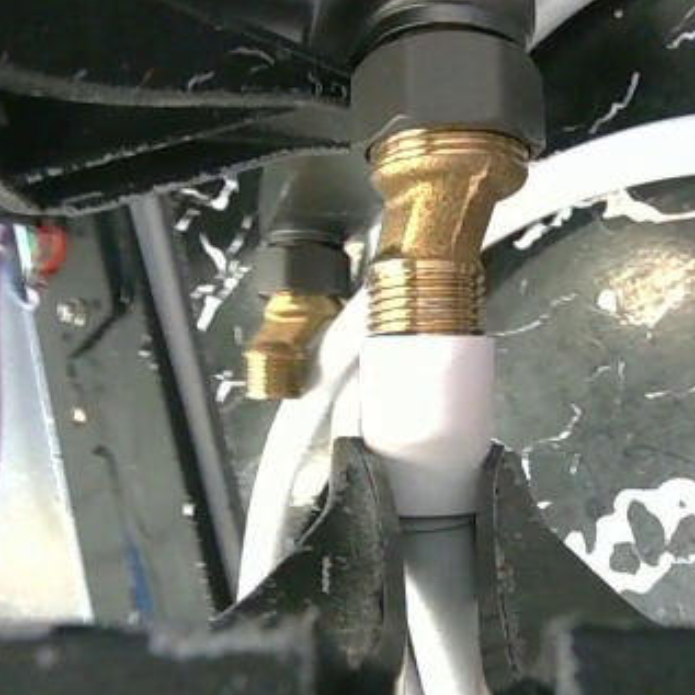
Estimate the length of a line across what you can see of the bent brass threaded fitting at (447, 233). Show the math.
Actual size ≈ 3.1 cm
Endpoints: (446, 333), (450, 127)
Apparent size = √((450 - 446)² + (333 - 127)²) = 206 px
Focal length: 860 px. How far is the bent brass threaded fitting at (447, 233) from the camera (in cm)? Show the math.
Depth = focal length × actual size / apparent size = 860 × 3.1 / 206 = 12.9 cm
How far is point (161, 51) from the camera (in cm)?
11.6
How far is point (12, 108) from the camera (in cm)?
13.5
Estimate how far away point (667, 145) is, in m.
0.206
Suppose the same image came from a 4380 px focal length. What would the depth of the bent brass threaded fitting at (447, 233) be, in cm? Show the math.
Depth = focal length × actual size / apparent size = 4380 × 3.1 / 206 = 65.9 cm
